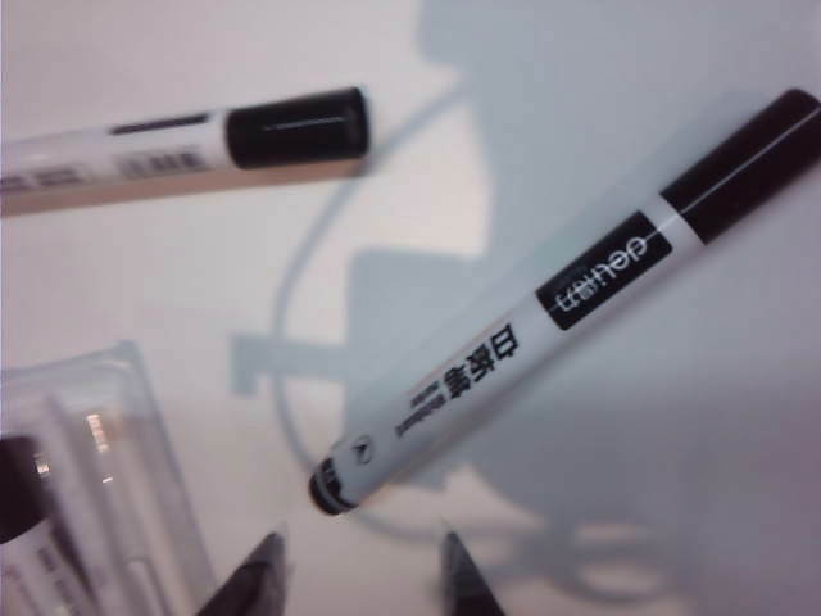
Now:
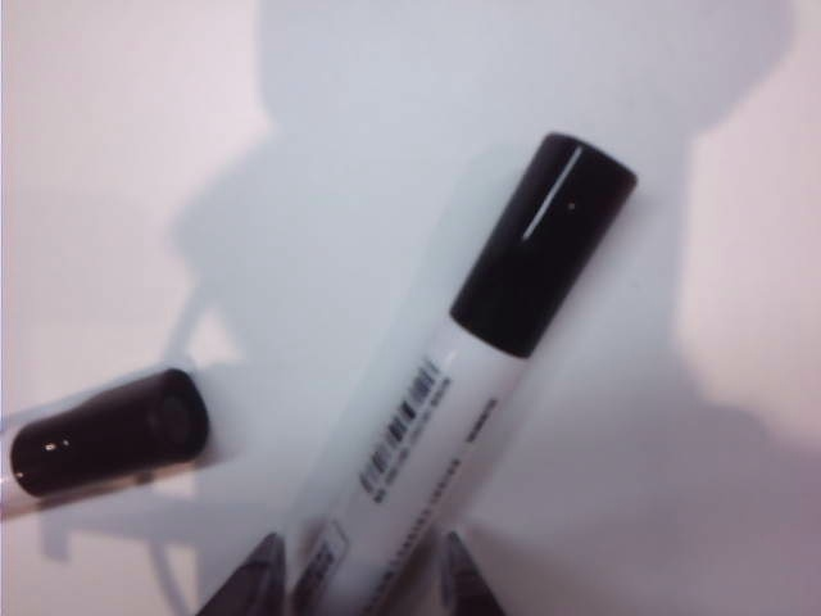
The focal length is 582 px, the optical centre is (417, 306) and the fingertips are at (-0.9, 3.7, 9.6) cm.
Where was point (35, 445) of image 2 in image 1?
[251, 125]
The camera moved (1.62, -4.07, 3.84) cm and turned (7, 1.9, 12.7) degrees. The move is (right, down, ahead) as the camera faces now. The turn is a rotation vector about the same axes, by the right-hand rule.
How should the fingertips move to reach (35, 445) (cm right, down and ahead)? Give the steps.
Same point in image 1: (251, 125)
Lens distortion: small
Without the rotation = (251, 125) rotated by (-7, -1.9, -12.7) degrees = (207, 240)
Shift in y = 240 - 445 = -205 px
Pixels from centre = 240 - 306 = -66 px
Depth = (focal length · move down - pixels from centre · move ahead) / shift = (582 · (-4.07) - (-66) · 3.84) / (-205) = (-2368.74 - (-253.44)) / (-205) = -2115.3 / (-205) = 10.3 cm
Right of the camera = (x - centre x) · depth / focal length = (35 - 417) · 10.3 / 582 = -6.8 cm
Down from the camera = (y - centre y) · depth / focal length = (445 - 306) · 10.3 / 582 = 2.5 cm
Offset = (right, down, depth) - fingertips = (-6.8, 2.5, 10.3) - (-0.9, 3.7, 9.6) = (-5.9, -1.2, 0.7) cm
Between the fingers? no
